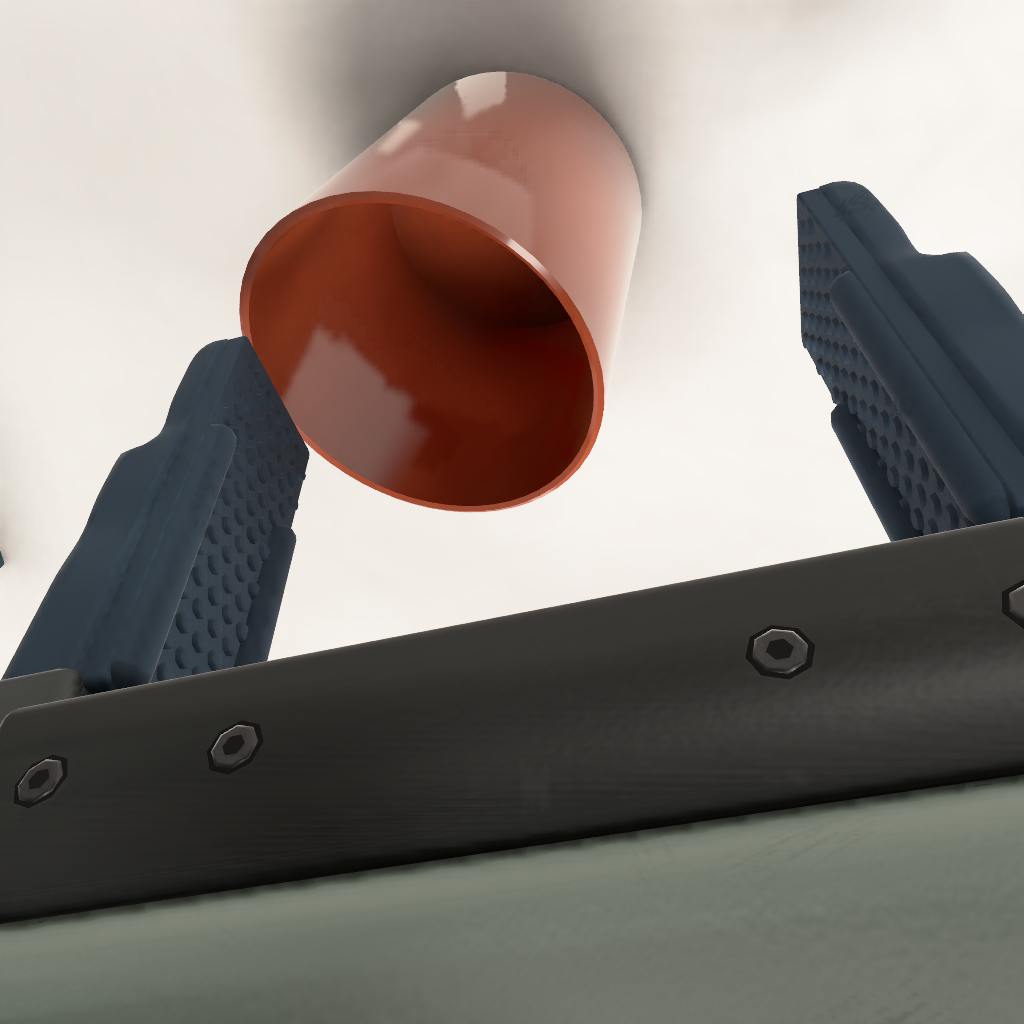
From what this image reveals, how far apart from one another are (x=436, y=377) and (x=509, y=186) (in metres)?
0.074

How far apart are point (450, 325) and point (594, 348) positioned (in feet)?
0.286

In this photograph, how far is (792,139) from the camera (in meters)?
0.188

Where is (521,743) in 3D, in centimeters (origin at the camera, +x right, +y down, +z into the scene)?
(0.1, 1.7, 6.1)

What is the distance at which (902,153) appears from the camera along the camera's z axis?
0.605ft

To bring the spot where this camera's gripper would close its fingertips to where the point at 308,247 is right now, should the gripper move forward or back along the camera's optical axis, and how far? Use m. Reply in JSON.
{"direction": "forward", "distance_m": 0.031}

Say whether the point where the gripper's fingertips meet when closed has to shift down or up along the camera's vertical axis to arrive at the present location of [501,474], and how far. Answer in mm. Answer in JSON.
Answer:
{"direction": "down", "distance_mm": 23}

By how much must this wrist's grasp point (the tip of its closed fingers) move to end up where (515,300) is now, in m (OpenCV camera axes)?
(-0.002, -0.026, 0.077)

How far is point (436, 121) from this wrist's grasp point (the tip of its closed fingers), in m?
0.053

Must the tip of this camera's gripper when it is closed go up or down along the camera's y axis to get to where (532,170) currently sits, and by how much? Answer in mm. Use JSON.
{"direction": "up", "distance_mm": 33}

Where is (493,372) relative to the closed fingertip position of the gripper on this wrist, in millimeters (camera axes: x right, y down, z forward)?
(-8, -5, 72)

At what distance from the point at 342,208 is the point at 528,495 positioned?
0.254ft

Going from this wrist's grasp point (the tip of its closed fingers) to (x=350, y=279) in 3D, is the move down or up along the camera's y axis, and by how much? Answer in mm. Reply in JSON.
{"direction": "up", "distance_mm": 25}

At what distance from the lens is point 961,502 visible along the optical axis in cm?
8.3

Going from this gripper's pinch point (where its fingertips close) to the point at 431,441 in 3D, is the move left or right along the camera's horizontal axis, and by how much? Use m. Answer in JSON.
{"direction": "left", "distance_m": 0.022}

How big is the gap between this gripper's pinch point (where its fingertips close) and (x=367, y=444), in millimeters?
63

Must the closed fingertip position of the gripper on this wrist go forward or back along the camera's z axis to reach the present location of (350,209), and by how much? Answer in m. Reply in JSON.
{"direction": "forward", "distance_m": 0.045}

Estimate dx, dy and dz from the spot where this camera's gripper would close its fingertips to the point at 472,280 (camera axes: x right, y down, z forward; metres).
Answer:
(-0.013, -0.031, 0.076)

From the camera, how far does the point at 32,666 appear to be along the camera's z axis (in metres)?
0.096

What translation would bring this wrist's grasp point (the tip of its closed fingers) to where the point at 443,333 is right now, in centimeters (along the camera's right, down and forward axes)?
(-2.1, -1.7, 7.7)
